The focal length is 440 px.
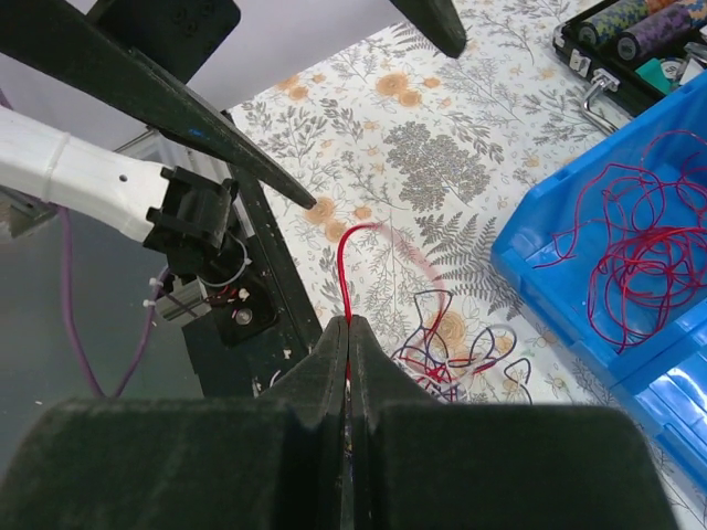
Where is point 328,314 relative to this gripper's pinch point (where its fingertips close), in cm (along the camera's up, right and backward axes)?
(-2.9, -2.6, -32.7)

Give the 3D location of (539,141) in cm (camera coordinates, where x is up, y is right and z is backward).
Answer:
(15.1, 21.9, -50.9)

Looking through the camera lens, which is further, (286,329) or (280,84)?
(280,84)

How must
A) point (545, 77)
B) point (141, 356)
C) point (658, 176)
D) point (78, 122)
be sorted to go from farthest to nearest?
point (78, 122) → point (545, 77) → point (141, 356) → point (658, 176)

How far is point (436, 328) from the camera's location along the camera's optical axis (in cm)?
44.1

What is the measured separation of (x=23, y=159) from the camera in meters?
0.334

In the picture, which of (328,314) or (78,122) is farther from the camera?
(78,122)

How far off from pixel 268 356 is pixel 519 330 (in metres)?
0.262

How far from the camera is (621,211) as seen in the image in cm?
44.2

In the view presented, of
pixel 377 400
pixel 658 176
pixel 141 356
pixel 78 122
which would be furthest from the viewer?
pixel 78 122

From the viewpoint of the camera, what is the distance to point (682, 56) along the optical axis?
0.492 m

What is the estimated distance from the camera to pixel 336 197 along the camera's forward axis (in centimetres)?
54.3

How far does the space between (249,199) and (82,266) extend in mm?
254

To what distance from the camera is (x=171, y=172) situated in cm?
41.0

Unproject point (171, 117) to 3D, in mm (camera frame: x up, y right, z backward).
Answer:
(48, -58, -136)

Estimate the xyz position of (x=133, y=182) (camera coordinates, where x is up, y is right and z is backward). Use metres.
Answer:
(0.078, -0.197, -0.384)

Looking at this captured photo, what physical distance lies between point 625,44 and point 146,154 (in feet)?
2.191

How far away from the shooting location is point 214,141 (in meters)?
0.144

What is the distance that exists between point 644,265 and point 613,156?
0.383ft

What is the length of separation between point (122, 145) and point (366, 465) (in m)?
0.776

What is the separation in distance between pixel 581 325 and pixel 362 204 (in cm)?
27.7

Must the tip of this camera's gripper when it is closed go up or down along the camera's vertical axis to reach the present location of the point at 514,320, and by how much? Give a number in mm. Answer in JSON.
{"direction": "down", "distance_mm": 31}

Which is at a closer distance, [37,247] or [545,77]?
[545,77]

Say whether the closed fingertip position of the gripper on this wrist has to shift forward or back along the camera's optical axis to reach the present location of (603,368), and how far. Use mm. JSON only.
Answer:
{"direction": "forward", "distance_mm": 193}

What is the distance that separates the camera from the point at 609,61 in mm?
485

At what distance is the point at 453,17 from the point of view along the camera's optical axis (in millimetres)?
152

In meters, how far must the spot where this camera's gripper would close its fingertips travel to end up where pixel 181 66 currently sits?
0.124
